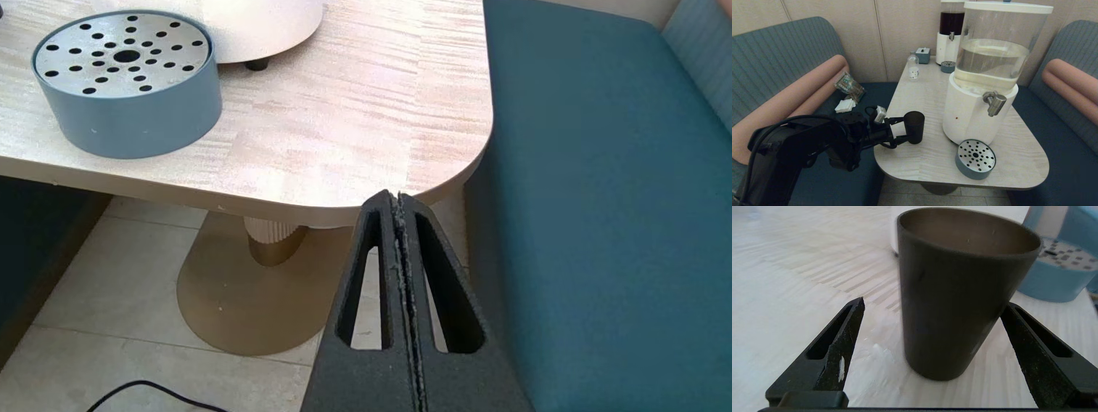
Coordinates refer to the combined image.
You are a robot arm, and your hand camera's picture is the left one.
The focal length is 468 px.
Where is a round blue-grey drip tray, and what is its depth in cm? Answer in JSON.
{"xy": [128, 83], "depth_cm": 30.4}
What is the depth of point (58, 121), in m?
0.317
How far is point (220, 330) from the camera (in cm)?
104.9
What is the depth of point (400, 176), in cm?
33.6
